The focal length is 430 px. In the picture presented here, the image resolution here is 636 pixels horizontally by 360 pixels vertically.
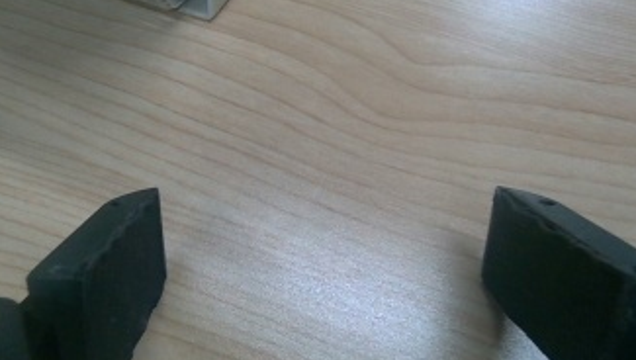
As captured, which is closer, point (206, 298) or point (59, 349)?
point (59, 349)

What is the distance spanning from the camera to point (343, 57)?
5.57 inches

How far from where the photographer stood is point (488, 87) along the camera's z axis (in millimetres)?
138

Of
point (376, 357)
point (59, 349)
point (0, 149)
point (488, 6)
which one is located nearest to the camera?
point (59, 349)

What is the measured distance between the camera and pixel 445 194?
0.119m

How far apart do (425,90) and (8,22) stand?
0.478 ft

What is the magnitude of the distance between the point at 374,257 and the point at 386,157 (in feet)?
0.099

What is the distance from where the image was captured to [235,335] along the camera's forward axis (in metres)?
0.099

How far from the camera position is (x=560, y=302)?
0.073 metres

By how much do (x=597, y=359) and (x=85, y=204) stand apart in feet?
0.384

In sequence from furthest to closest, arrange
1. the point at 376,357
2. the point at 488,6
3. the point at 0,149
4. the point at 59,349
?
the point at 488,6 > the point at 0,149 > the point at 376,357 > the point at 59,349

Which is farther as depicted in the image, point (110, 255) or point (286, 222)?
point (286, 222)

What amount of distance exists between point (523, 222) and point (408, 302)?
3.7 cm

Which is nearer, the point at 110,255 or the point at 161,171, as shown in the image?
the point at 110,255

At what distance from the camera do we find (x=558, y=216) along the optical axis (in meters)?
0.078

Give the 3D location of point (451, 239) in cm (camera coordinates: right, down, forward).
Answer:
(3.4, 1.6, 11.3)

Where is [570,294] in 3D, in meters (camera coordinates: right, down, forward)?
(0.040, 0.018, 0.071)

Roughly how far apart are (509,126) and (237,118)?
0.082 meters

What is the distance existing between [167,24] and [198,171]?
61 millimetres

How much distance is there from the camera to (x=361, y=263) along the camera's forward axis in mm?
109

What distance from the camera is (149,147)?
4.79 inches

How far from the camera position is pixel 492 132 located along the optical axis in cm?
13.0

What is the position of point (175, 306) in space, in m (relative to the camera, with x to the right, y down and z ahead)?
(-0.035, 0.031, 0.101)
